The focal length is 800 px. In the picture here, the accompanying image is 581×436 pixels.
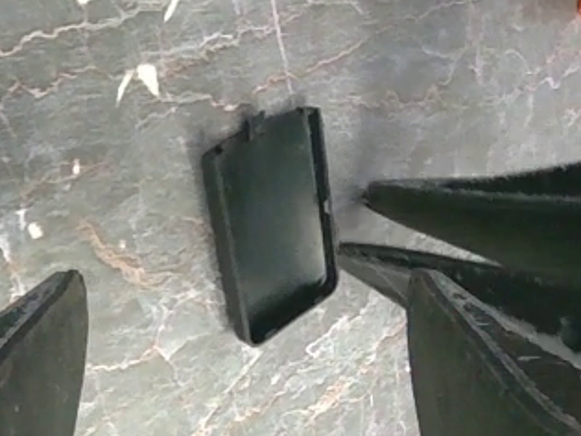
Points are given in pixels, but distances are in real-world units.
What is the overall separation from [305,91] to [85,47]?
7.1 centimetres

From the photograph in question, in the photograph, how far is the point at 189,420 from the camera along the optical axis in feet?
0.698

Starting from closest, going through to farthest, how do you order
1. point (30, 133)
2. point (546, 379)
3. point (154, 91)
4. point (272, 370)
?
point (546, 379)
point (30, 133)
point (154, 91)
point (272, 370)

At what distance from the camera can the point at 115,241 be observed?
181 millimetres

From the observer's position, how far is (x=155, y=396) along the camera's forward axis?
0.201 m

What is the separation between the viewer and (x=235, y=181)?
20.1 cm

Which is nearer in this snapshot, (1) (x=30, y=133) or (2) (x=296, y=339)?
(1) (x=30, y=133)

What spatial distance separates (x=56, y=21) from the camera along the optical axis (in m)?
0.157

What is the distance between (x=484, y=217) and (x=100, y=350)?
106mm

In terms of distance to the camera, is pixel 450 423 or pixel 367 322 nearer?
pixel 450 423

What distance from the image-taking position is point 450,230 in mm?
229

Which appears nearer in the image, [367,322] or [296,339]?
[296,339]

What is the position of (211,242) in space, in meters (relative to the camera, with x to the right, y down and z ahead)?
(-0.021, 0.006, 0.204)

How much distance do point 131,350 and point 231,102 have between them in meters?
0.065

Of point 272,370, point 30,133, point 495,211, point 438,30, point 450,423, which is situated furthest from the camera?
point 438,30

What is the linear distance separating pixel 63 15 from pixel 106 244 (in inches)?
2.03

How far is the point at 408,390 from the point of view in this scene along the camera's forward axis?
295 mm

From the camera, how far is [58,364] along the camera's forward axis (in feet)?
0.407

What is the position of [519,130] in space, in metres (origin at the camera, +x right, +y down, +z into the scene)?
(0.089, -0.034, 0.314)

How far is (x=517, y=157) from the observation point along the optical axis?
31.8 centimetres

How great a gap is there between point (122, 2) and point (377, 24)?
0.298ft

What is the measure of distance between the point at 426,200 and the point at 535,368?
128mm

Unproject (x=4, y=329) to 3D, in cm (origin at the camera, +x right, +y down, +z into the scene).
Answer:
(-4.1, 1.6, 11.3)
